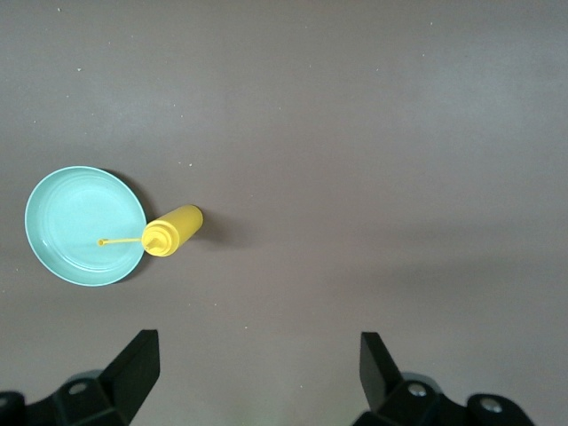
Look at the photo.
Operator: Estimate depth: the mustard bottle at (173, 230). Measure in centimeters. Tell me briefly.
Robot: It's roughly 43.4 centimeters from the lens.
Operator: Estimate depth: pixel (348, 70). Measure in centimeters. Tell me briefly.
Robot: It's roughly 52.7 centimeters from the lens.
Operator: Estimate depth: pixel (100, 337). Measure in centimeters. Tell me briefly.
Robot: It's roughly 61.1 centimeters from the lens.
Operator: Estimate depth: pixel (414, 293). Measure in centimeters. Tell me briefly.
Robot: It's roughly 58.7 centimeters from the lens.
